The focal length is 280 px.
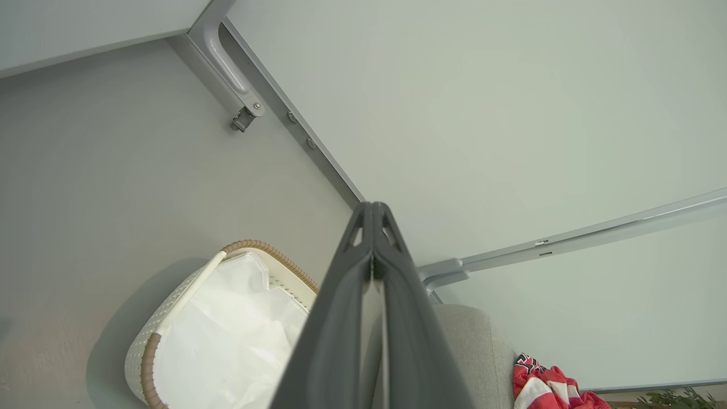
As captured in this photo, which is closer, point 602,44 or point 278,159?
point 602,44

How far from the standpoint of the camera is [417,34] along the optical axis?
1.858 feet

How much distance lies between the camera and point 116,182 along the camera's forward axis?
0.42 metres

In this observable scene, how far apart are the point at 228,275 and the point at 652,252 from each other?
1075 millimetres

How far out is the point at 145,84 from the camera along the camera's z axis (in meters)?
0.51

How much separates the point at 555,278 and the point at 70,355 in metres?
1.14

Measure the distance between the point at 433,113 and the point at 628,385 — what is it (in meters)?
1.47

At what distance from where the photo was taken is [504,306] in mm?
1021

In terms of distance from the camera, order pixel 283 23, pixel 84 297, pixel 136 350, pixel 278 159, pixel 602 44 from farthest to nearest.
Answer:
pixel 278 159, pixel 283 23, pixel 602 44, pixel 84 297, pixel 136 350

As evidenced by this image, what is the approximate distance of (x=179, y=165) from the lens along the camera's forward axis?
512 millimetres

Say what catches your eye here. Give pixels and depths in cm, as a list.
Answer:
- basket (272, 255): 44.1 cm
- red clothing (544, 386): 53.6 cm
- seat (466, 340): 62.2 cm

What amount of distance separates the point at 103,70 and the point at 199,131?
6.99 inches

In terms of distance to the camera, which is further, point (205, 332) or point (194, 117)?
point (194, 117)

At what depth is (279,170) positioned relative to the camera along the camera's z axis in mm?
716

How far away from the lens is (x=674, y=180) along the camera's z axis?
612 mm

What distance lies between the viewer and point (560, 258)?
2.737ft

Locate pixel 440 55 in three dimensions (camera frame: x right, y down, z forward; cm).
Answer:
(16.1, -29.5, 58.0)

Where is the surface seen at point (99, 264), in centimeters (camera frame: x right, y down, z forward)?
(-37.1, 9.8, 37.2)
